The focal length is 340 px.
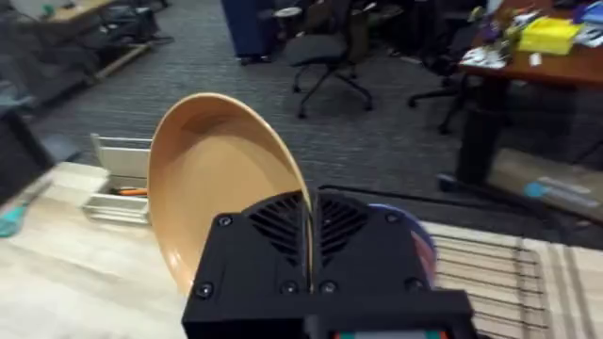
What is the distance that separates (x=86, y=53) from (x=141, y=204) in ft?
12.90

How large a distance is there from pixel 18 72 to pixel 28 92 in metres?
0.21

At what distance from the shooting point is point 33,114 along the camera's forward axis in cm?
344.7

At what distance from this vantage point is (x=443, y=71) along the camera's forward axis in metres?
2.10

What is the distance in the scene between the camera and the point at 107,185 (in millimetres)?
855

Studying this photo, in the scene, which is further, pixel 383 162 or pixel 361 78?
pixel 361 78

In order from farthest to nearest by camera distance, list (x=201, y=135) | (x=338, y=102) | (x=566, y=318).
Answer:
(x=338, y=102), (x=566, y=318), (x=201, y=135)

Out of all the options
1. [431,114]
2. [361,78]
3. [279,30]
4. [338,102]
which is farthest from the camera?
[279,30]

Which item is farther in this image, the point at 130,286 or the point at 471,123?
the point at 471,123

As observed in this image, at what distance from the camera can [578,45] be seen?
1.39m

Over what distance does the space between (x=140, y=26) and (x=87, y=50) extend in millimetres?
1043

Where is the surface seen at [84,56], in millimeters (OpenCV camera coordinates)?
(-2460, -1210, 3823)

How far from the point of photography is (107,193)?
861 millimetres

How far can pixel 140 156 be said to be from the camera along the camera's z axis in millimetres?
802

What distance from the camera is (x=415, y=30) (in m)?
3.33

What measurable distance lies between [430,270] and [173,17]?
6.29 metres

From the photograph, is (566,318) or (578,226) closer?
(566,318)

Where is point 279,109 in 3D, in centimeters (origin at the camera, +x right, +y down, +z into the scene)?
(-22.0, -45.9, 287.9)

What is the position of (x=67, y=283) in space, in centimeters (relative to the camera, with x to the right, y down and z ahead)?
(-46.9, 23.5, 67.7)

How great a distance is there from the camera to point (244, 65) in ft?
12.19

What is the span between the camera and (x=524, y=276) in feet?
1.87

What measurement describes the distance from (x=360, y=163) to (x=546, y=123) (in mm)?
1266

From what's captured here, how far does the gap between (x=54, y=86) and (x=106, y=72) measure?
56.8cm
